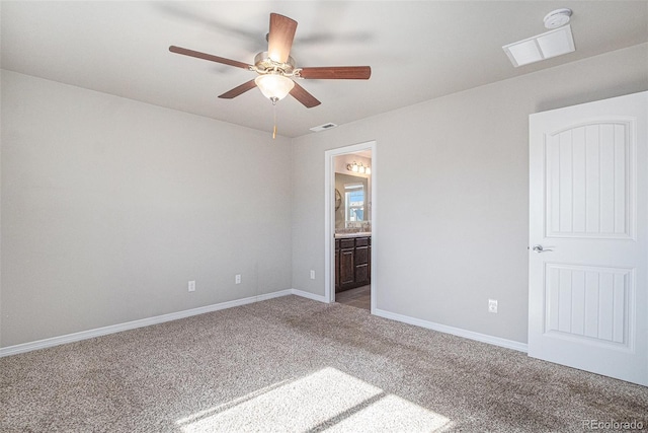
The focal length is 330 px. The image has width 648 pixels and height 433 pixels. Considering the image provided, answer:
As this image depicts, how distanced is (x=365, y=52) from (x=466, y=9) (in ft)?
2.42

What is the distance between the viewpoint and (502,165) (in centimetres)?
299

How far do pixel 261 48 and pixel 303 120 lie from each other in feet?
5.66

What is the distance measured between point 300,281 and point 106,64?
349 centimetres

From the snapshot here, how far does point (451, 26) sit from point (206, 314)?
3806 millimetres

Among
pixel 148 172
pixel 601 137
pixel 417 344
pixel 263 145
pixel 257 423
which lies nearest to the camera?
pixel 257 423

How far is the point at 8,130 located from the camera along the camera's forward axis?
2789 mm

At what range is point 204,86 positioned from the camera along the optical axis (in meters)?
3.10

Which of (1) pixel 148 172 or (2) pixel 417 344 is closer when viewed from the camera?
(2) pixel 417 344

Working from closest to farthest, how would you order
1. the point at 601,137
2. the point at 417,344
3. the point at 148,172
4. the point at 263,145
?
the point at 601,137, the point at 417,344, the point at 148,172, the point at 263,145

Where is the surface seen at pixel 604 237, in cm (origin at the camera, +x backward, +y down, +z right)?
(-240, 16, 207)

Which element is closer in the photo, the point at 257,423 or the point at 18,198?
the point at 257,423

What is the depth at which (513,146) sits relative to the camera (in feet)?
9.60

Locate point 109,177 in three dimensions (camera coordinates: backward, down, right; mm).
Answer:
(-3328, -394, -2192)

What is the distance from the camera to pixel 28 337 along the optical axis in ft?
9.43

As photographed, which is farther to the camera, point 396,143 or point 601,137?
point 396,143

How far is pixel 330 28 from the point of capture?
2.15 meters

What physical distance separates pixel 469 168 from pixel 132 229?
3546 millimetres

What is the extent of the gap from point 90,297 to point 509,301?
3.99m

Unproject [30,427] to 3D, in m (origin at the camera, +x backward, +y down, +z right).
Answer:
(-1.83, 1.19, -1.65)

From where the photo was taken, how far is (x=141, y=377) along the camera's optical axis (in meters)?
2.40

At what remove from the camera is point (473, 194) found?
3.18 meters

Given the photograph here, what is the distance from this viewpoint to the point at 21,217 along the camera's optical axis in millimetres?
2840
